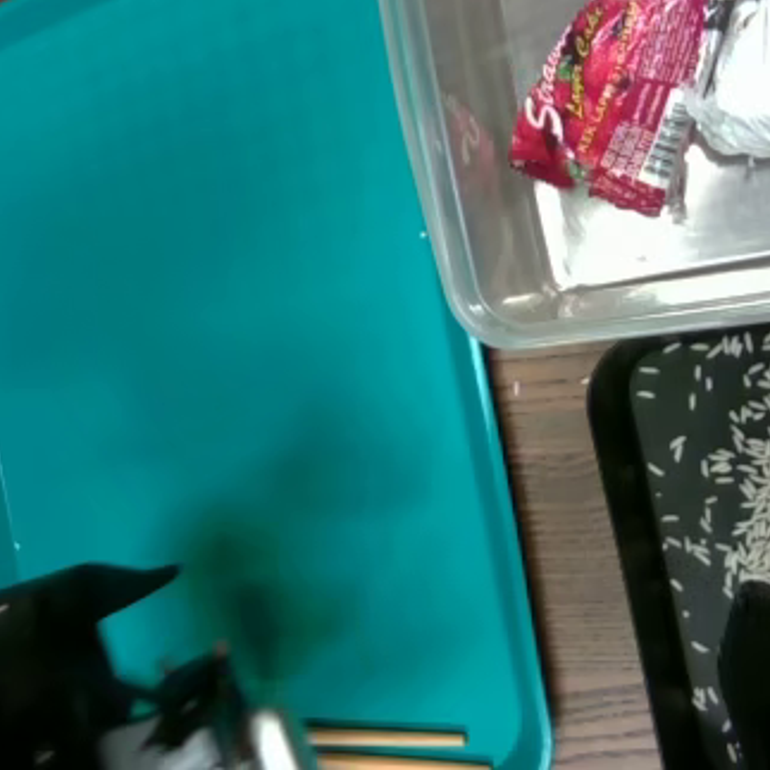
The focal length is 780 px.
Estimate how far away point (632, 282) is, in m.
0.292
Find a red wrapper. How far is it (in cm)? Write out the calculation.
Pixel: (601, 129)
Opposite edges: (569, 26), (698, 69)
Span in pixels = sqrt((698 - 569)^2 + (69 - 26)^2) = 136 px
Real span ≈ 4.5 cm
Depth = focal length * real span / span in pixels = 780 * 4.5 / 136 = 25.8 cm
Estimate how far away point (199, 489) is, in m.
0.381
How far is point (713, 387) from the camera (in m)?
0.281
